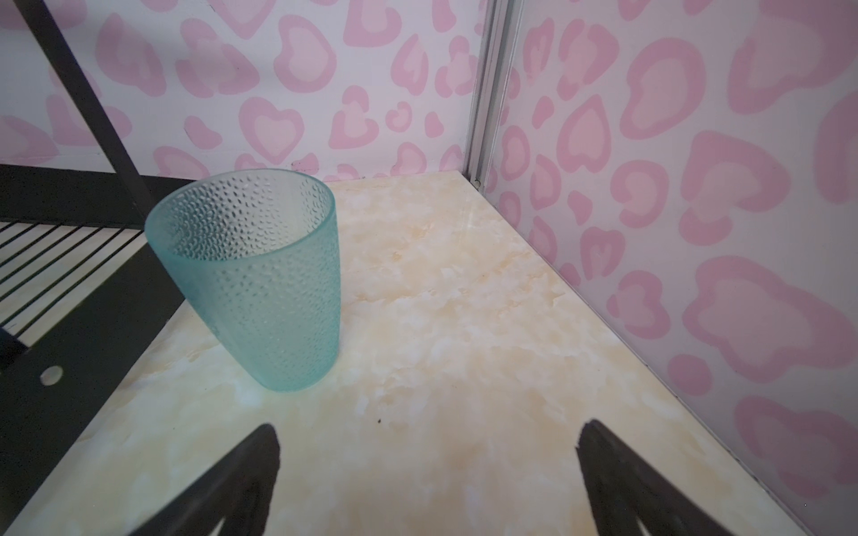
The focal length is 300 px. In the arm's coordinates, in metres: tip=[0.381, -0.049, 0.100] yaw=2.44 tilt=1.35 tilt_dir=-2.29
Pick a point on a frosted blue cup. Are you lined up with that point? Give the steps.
Frosted blue cup: at (253, 278)
Going straight down, the gripper lands at: (413, 524)
Gap right in the picture ≈ -0.070 m
Gap up in the picture ≈ 0.051 m
Picture right, in the arm's axes = (cos(yaw), sin(yaw)) = (cos(2.44), sin(2.44)) = (-0.764, 0.645)
Picture up, in the arm's axes = (-sin(yaw), cos(yaw)) = (-0.645, -0.764)
Move = gap right * picture right + gap up * picture up = -0.070 * (-0.764, 0.645) + 0.051 * (-0.645, -0.764) = (0.021, -0.084) m
Goal = tip + move = (0.381, -0.049) + (0.021, -0.084) = (0.402, -0.133) m
Length of the move = sqrt(0.021^2 + (-0.084)^2) = 0.087 m
Lined up (within 0.02 m)? 0.087 >= 0.02, so no
